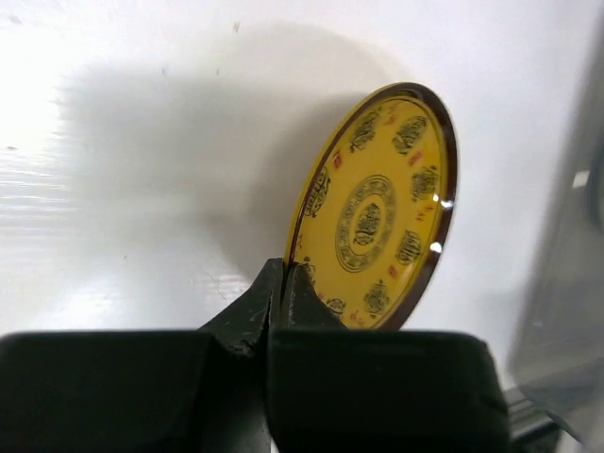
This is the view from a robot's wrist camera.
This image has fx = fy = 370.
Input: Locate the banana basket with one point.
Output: I don't see the banana basket anywhere in the frame.
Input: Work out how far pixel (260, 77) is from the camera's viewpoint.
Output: About 18.7 cm.
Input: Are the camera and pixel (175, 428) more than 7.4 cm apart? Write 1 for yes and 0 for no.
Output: 0
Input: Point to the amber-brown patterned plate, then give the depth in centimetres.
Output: (373, 222), 20.6 cm
